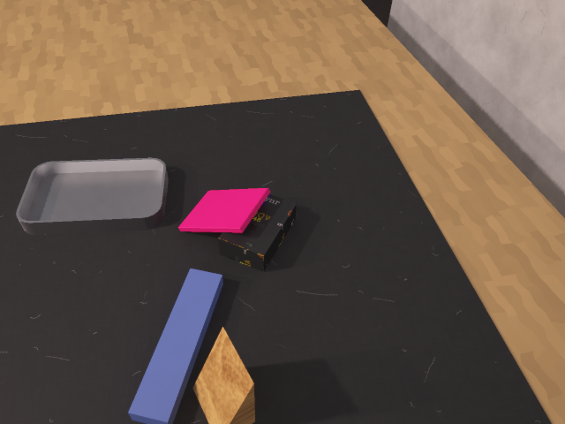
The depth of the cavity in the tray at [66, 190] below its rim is 0.014 m.
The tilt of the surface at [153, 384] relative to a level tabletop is 0 degrees.
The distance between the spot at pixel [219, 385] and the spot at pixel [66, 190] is 0.259 m.
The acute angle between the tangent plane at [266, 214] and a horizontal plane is 0 degrees.
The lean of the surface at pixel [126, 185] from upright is 90 degrees.
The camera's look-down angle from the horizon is 48 degrees.
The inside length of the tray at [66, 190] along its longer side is 0.120 m.
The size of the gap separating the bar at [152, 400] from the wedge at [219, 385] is 0.005 m.
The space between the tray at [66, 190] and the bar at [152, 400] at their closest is 0.067 m.
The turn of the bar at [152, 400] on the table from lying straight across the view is 78 degrees.
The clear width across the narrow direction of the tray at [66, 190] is 0.075 m.
